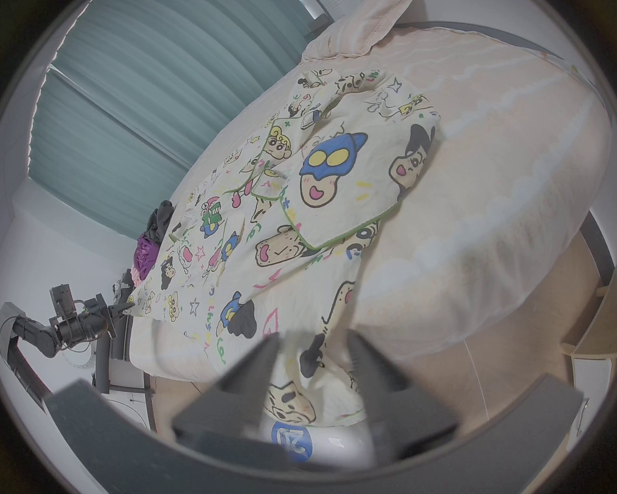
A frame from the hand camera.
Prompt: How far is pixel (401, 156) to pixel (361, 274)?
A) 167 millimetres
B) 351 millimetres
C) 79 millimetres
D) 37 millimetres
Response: C) 79 millimetres

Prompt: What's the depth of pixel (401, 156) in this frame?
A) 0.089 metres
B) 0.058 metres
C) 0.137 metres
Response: A) 0.089 metres

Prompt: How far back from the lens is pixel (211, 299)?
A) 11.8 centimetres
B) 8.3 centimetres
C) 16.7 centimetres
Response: C) 16.7 centimetres

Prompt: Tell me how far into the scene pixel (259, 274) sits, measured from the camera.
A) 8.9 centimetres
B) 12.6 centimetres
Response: B) 12.6 centimetres

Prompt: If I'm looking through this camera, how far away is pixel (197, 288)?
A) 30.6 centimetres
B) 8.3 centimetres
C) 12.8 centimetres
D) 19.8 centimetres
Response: D) 19.8 centimetres

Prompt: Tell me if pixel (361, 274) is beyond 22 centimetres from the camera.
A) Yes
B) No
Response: B) No

